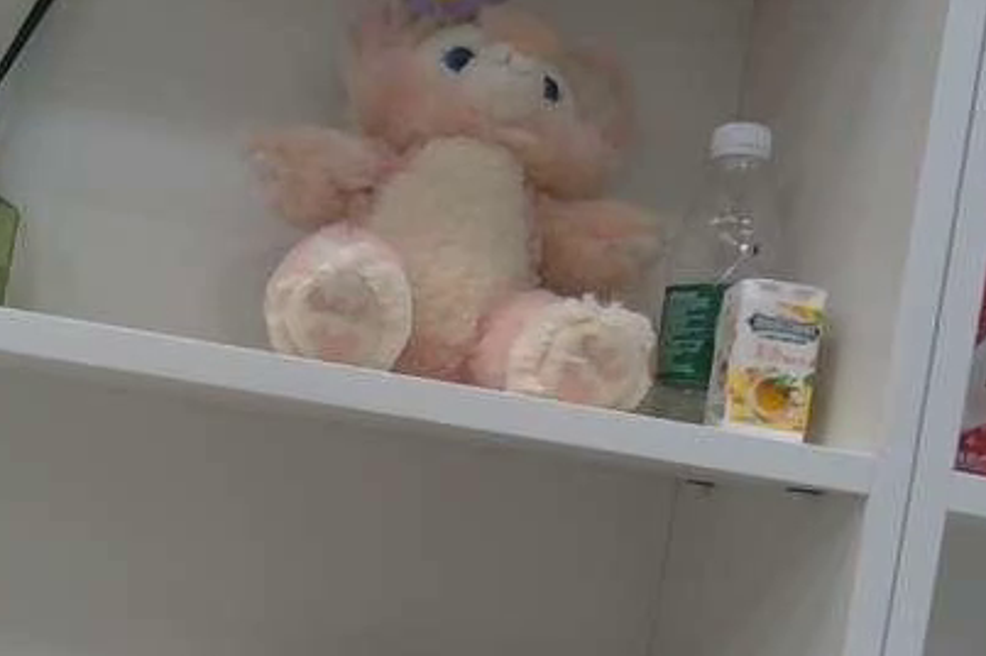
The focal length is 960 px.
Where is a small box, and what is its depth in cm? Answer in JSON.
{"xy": [774, 321], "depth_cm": 42.8}
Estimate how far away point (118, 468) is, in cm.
59.6
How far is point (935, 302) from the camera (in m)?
0.394
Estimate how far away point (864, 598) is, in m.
0.395
